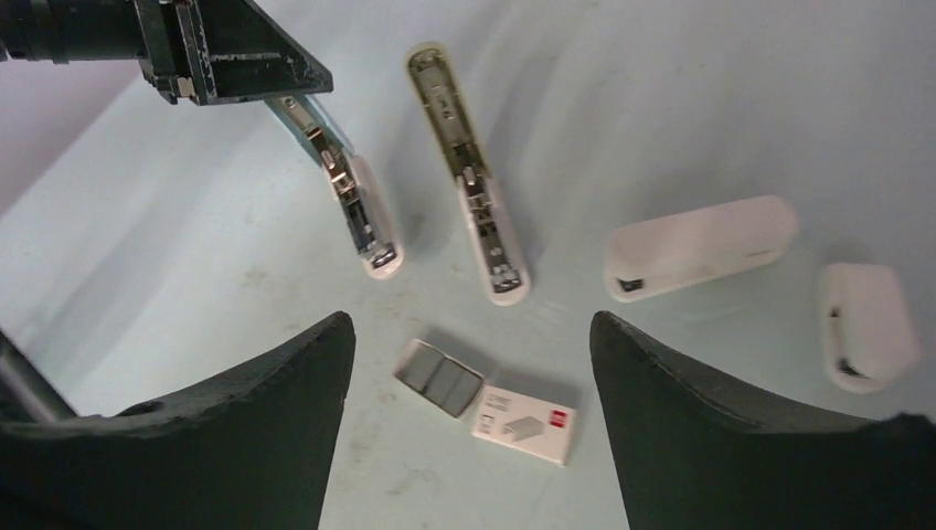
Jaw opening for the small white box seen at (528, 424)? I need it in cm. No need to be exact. 3cm
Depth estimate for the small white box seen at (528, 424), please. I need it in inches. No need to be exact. 10in
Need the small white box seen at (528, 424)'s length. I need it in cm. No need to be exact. 5cm
